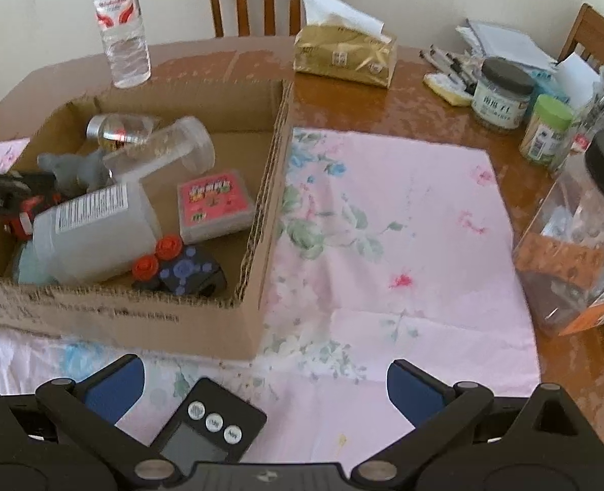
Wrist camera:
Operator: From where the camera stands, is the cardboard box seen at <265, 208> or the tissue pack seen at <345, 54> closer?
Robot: Checking the cardboard box seen at <265, 208> against the tissue pack seen at <345, 54>, the one with less depth is the cardboard box.
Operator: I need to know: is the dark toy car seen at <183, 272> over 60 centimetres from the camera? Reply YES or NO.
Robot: NO
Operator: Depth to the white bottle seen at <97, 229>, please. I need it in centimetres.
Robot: The camera is separated from the white bottle seen at <97, 229> by 21.5 centimetres.
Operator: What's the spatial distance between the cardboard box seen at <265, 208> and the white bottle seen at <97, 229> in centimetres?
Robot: Going straight from the cardboard box seen at <265, 208> to the white bottle seen at <97, 229> covers 10.8 centimetres.
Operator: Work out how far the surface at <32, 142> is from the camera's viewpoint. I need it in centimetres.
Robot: The camera depth at the surface at <32, 142> is 29.2 centimetres.
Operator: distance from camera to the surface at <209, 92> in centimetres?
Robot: The surface at <209, 92> has a depth from the camera of 34.2 centimetres.
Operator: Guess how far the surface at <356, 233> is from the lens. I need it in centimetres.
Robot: The z-distance from the camera to the surface at <356, 233> is 30.9 centimetres.
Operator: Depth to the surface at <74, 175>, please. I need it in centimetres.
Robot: From the look of it, the surface at <74, 175> is 28.6 centimetres from the camera.
